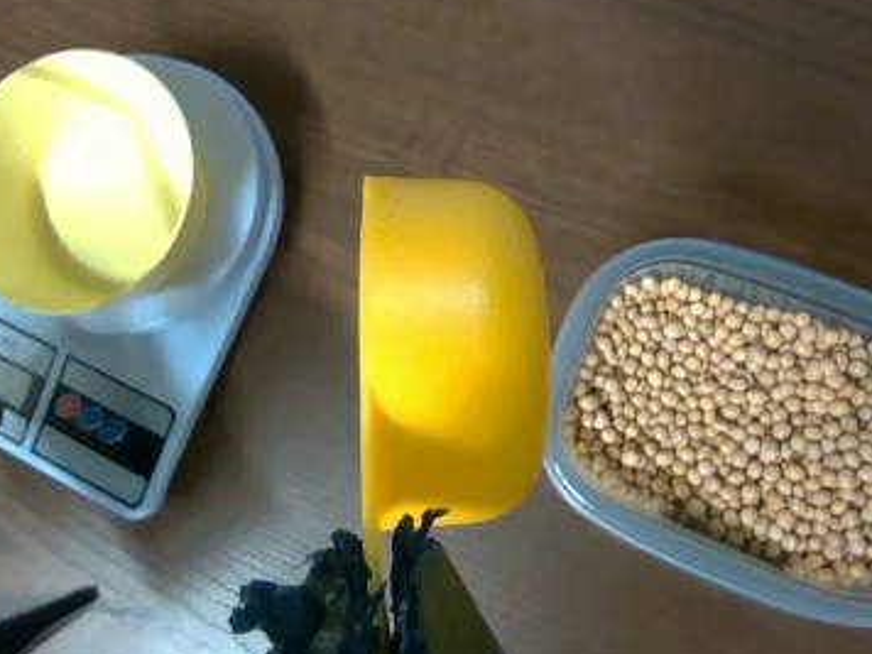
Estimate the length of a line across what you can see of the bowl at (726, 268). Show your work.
True size ≈ 12.2 cm
Opposite edges: (718, 584), (835, 280)
Size in the image = sqrt((835 - 718)^2 + (584 - 280)^2) = 326 px
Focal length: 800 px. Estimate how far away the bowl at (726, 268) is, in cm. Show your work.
Distance from the camera = focal length * true size / size in the image = 800 * 12.2 / 326 = 29.9 cm
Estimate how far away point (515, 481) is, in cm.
10.1
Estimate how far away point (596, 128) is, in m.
0.389
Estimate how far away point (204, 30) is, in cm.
43.6
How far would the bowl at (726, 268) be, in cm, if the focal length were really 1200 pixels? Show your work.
Distance from the camera = focal length * true size / size in the image = 1200 * 12.2 / 326 = 44.9 cm
